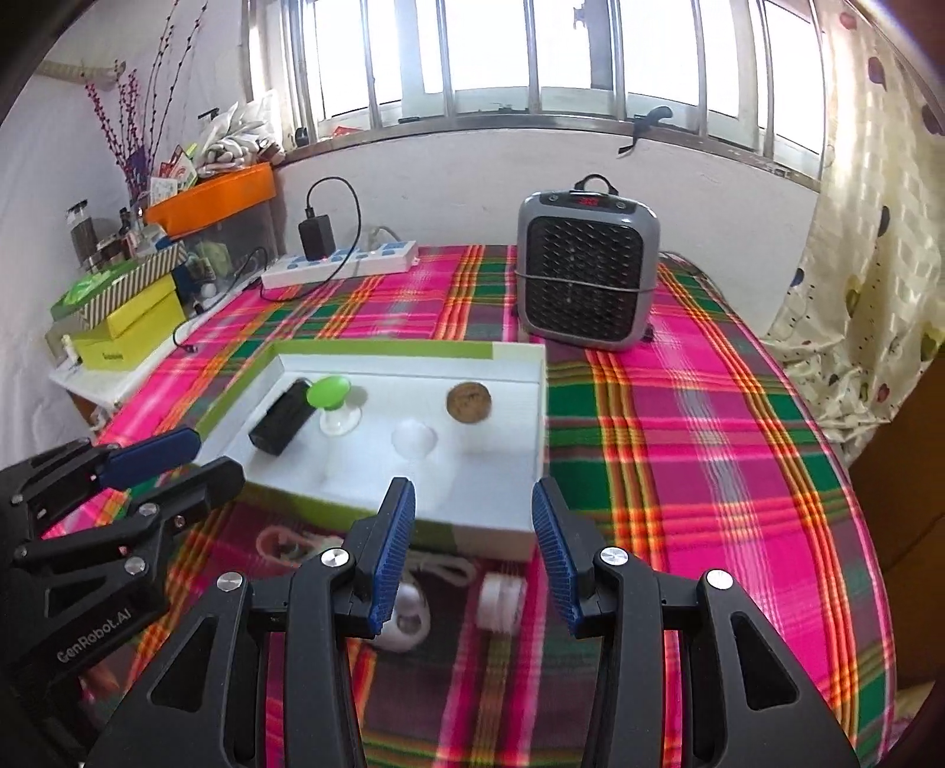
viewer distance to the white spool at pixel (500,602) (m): 0.134
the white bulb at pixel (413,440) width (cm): 2.7
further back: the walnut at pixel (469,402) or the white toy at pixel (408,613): walnut
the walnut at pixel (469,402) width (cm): 3.0
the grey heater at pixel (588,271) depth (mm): 258
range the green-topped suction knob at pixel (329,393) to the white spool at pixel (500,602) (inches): 6.8
